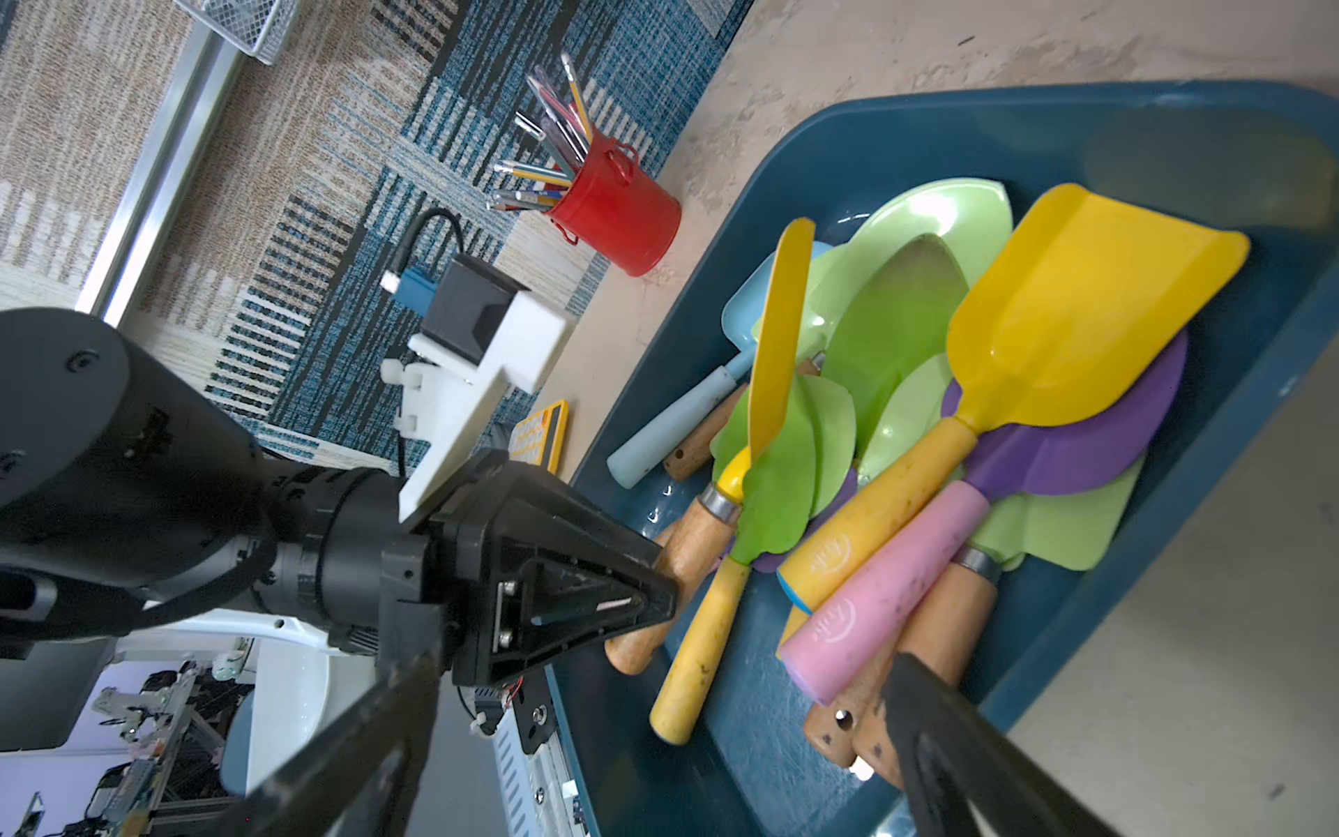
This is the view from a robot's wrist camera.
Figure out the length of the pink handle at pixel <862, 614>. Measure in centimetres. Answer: I'd say 10.4 centimetres.
